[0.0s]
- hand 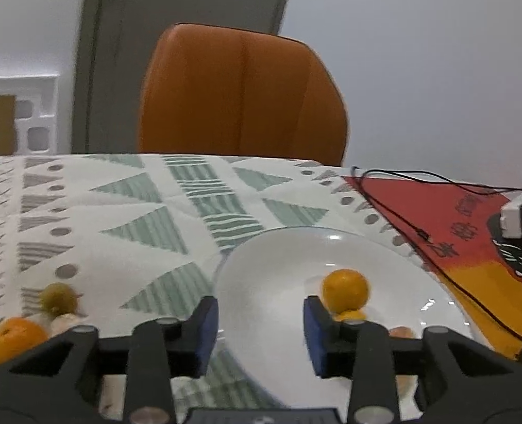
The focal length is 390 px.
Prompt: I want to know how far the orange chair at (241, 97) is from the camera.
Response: 78.4 cm

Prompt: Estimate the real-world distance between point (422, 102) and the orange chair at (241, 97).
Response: 55.4 cm

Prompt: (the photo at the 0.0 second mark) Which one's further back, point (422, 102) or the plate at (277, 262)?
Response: point (422, 102)

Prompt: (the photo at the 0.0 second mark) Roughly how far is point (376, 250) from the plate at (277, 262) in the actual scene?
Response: 9.7 cm

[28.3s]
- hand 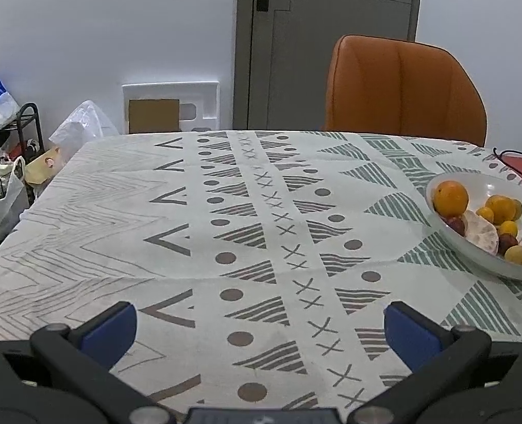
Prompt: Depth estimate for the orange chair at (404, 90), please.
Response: 89.9 cm

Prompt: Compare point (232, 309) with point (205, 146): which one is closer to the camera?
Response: point (232, 309)

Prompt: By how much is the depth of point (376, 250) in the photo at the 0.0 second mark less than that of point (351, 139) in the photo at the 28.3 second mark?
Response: 28.0 cm

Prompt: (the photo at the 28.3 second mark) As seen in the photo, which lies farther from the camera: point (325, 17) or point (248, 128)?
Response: point (248, 128)

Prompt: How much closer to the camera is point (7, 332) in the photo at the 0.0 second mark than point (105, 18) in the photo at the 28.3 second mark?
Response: 131.6 cm

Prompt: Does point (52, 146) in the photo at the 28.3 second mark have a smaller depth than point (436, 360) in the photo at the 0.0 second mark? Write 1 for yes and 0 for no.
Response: 0

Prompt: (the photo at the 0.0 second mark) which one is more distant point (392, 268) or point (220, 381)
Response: point (392, 268)

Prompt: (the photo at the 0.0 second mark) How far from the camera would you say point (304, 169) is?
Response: 55.3 cm

